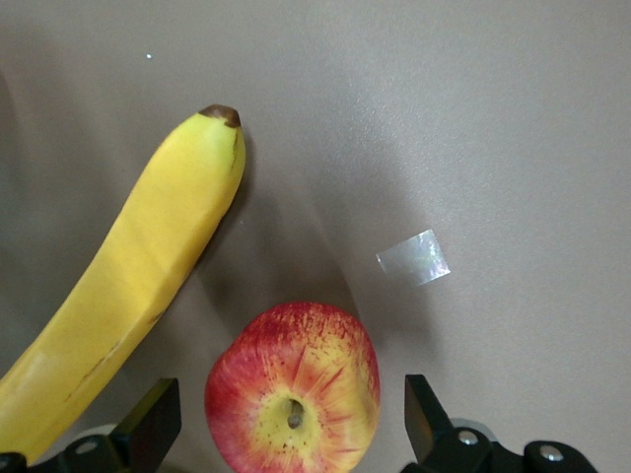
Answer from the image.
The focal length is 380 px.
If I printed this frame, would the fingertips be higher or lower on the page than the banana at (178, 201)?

lower

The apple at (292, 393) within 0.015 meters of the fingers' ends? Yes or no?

no

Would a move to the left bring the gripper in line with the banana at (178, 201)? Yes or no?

yes

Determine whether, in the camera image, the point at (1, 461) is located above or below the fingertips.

below

